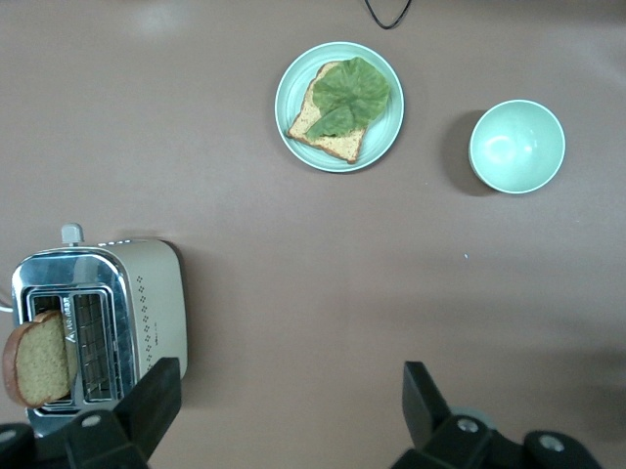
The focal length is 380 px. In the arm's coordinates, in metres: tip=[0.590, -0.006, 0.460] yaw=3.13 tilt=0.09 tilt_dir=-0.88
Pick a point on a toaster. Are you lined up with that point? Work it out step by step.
Toaster: at (146, 302)
Where the gripper would land: (326, 270)
Offset right in the picture: about -0.238 m
Offset up in the picture: about -0.027 m
Picture right, in the arm's axes = (cos(yaw), sin(yaw)) = (cos(3.13), sin(3.13)) = (-1.000, 0.012)
Picture up, in the arm's axes = (-sin(yaw), cos(yaw)) = (-0.012, -1.000)
Move = offset right * picture right + offset up * picture up = -0.238 * (-1.000, 0.012) + (-0.027) * (-0.012, -1.000) = (0.238, 0.024) m
Goal = tip + move = (0.590, -0.006) + (0.238, 0.024) = (0.828, 0.018) m
Distance to move = sqrt(0.238^2 + 0.024^2) = 0.239 m
Lined up (within 0.02 m)? 0.239 >= 0.02, so no
